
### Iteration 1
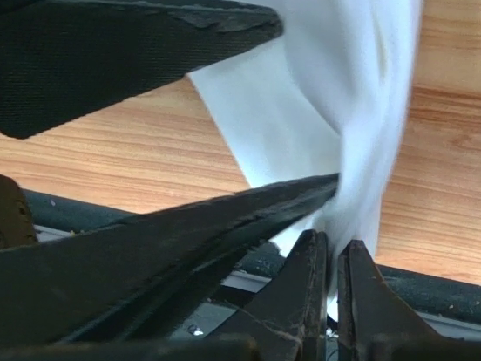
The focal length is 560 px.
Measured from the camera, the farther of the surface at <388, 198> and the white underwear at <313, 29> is the surface at <388, 198>.
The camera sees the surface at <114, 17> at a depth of 125 mm.
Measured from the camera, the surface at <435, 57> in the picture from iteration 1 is 145 mm away.
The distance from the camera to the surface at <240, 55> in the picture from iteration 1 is 167 mm.

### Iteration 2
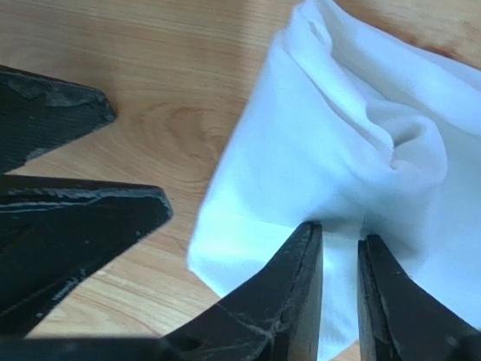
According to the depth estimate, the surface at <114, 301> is 220 mm from the camera.
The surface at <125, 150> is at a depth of 193 mm.
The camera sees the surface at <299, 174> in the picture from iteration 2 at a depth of 142 mm.
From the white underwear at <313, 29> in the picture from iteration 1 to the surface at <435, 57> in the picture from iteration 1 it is 34 mm.
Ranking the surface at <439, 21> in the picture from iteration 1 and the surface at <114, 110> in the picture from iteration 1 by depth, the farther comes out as the surface at <114, 110> in the picture from iteration 1.
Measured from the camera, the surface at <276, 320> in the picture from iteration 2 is 88 mm away.
